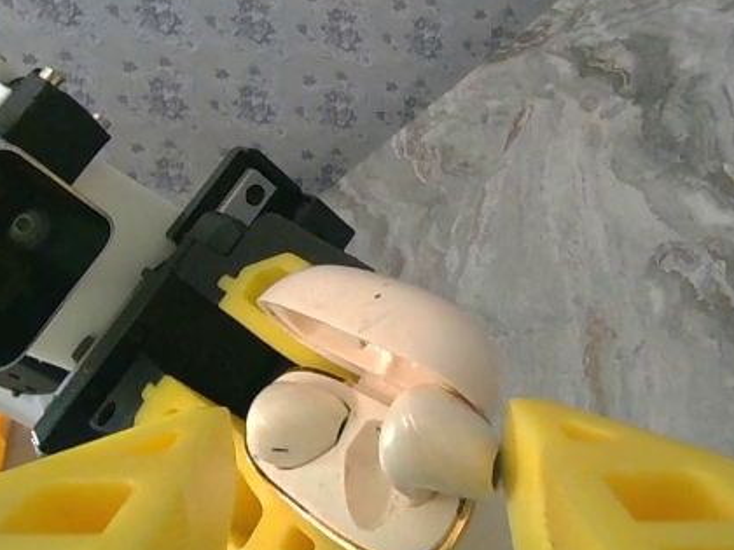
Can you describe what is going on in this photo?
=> Yellow gripper fingers reach in from the bottom corners around an open, pale case holding earbuds. Black and yellow mechanical parts sit behind the case on the left. The background is a grey marbled surface next to a grey floral pattern.
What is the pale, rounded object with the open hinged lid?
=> It is an earbud charging case.
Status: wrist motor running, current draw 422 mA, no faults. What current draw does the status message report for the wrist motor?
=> The reported current draw is 422 mA.
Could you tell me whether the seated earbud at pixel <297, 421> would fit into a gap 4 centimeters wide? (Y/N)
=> Y
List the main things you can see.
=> Earbuds, open case, yellow gripper fingers, black mechanical parts, marbled surface, floral-patterned surface
